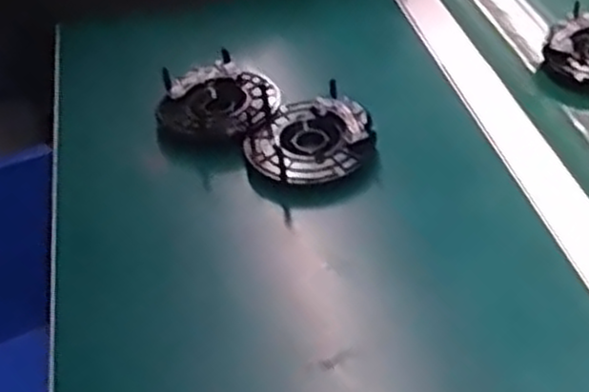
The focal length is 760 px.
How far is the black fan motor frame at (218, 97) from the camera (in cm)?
64.8
